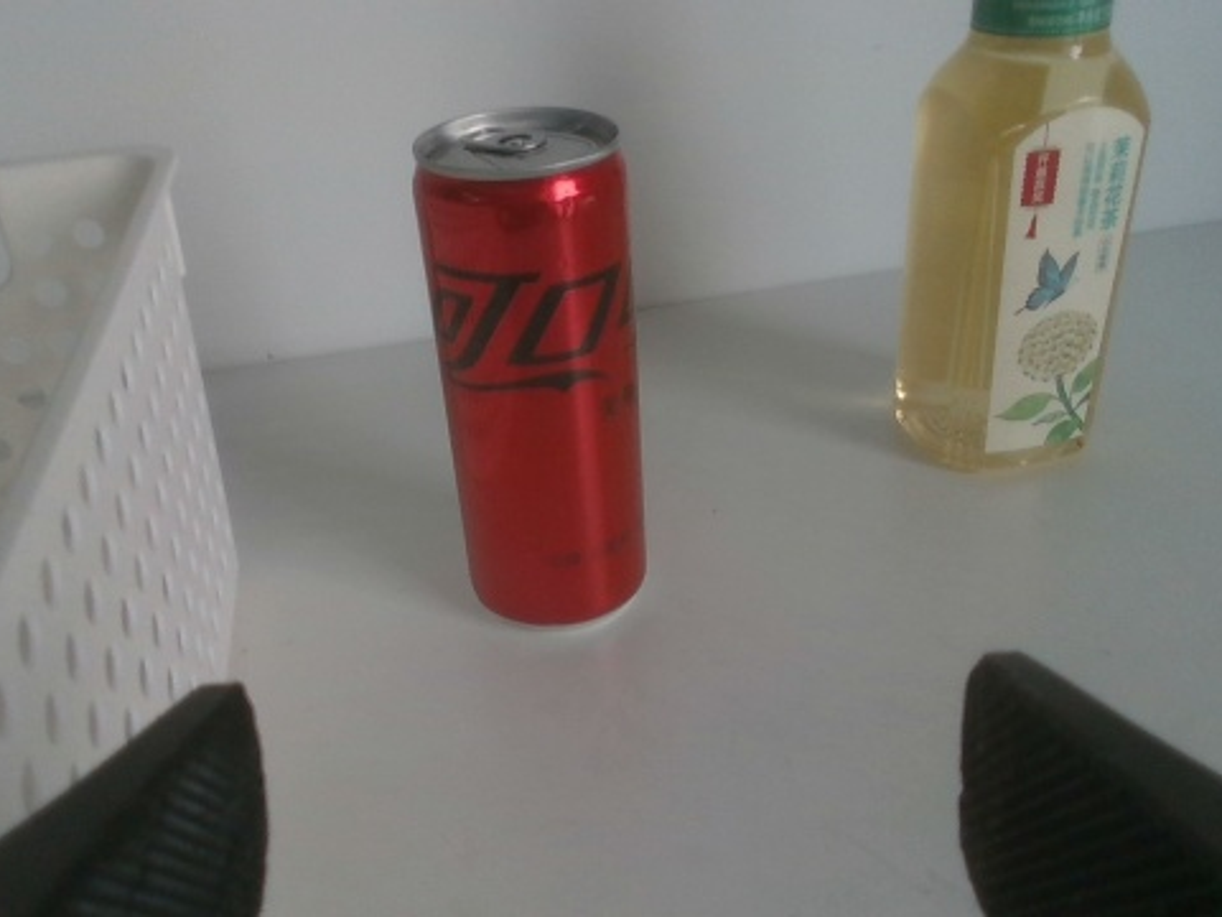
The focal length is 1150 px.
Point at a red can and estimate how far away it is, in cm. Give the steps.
Pixel: (535, 362)
Edges: (441, 379), (636, 355)
Apparent size = √((636 - 441)² + (379 - 355)²) = 196 px
Real size ≈ 5.3 cm
Distance from the camera = focal length · real size / apparent size = 1150 · 5.3 / 196 = 31.1 cm
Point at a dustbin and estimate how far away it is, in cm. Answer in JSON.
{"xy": [8, 513], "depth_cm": 17.1}
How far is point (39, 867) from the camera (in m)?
0.08
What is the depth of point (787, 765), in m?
0.30
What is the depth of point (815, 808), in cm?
28.8
